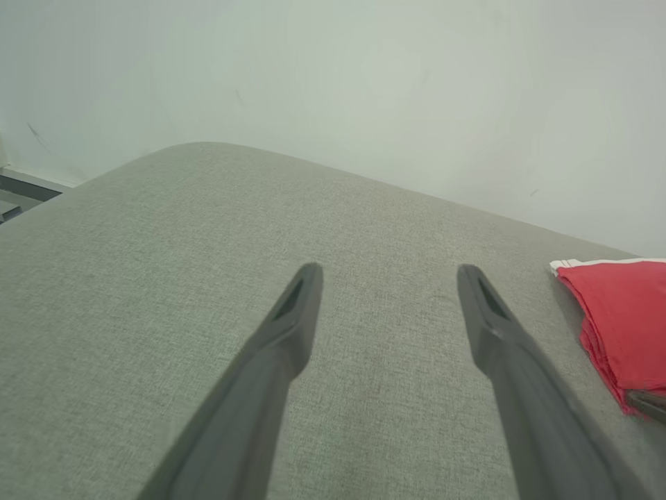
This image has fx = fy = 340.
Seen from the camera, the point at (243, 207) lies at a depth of 345 millimeters.
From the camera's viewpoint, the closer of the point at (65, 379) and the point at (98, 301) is the point at (65, 379).
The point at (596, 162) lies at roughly 564 millimeters from the camera.
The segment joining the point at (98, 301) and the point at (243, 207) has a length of 149 millimeters.
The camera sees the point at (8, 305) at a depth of 227 millimeters.
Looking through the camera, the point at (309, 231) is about 322 millimeters away.
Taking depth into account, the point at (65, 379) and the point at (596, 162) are 773 millimeters apart.
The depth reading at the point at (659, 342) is 214 millimeters.
